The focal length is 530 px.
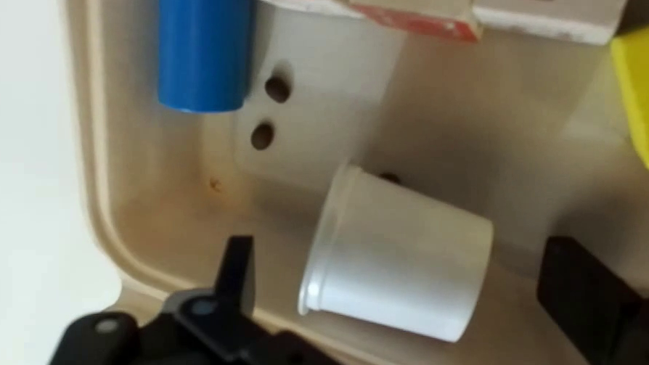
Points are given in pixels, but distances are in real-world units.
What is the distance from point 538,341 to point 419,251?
0.056 meters

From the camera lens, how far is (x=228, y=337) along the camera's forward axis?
10.2 centimetres

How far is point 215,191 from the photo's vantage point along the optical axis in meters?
0.213

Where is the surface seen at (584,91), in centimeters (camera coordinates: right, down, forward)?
(6.9, -2.4, 14.9)

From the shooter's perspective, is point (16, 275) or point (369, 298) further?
point (16, 275)

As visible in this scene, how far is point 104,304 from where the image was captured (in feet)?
0.880

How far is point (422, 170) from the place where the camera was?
17.4 cm

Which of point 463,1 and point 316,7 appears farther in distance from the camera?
point 316,7

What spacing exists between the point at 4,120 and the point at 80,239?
0.229 feet

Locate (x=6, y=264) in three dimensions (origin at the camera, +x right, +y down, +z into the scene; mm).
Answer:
(-182, 47, 294)

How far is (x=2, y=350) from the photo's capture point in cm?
32.4

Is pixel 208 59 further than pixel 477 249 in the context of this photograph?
Yes

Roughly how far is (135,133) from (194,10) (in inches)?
2.00

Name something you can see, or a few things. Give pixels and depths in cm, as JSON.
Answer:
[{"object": "white k-cup", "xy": [396, 255], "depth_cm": 13.6}, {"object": "beige container", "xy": [160, 182], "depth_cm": 20.2}]

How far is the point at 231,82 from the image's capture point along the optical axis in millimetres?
177

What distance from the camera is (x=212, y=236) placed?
202mm

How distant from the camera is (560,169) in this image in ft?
0.515

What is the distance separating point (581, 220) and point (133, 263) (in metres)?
0.149
